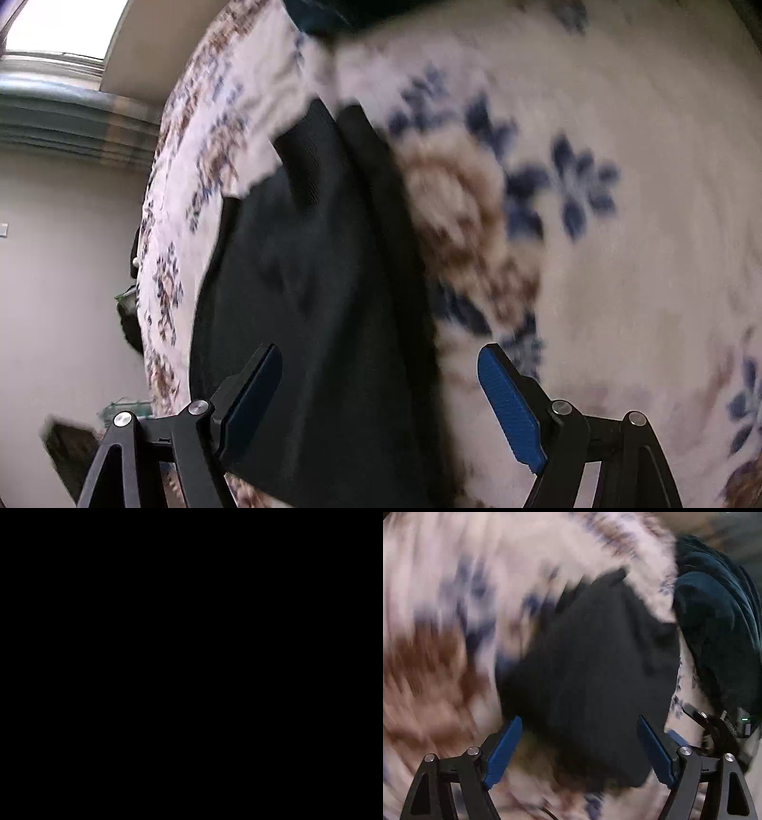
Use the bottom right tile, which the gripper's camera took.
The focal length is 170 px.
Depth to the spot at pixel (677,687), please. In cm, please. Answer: 33.4 centimeters
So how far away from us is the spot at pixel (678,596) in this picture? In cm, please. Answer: 36.3 centimeters
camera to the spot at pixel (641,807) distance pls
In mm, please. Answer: 228 millimeters
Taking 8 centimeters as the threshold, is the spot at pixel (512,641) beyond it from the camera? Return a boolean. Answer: true
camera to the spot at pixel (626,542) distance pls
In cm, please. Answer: 32.4 centimeters
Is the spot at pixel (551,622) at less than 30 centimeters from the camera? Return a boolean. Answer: true
